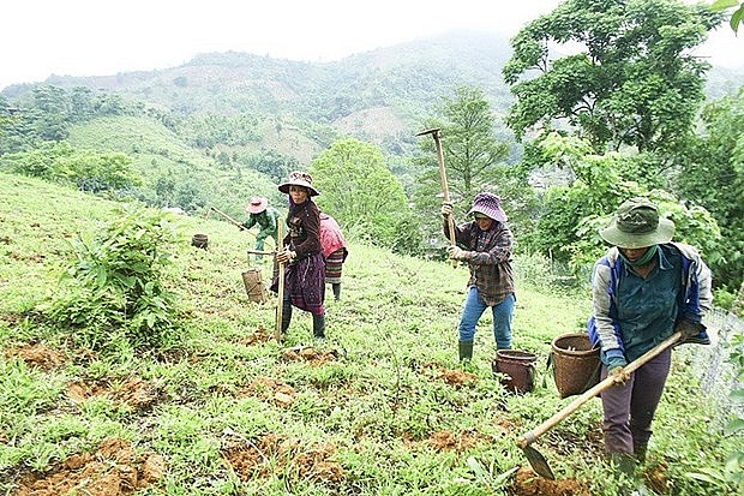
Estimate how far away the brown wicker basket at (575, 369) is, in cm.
327.9
